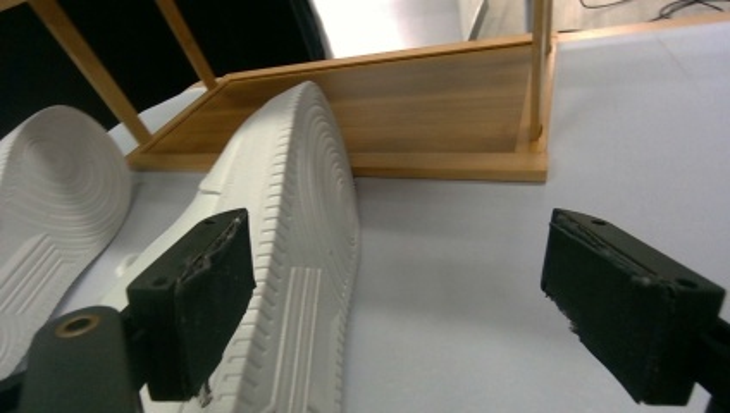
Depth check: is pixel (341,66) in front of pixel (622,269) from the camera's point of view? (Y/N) N.
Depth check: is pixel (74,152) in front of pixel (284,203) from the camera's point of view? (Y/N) N.
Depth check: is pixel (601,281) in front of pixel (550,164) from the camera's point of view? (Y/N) Y.
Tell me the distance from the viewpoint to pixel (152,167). 42 centimeters.
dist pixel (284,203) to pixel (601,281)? 11 centimeters.
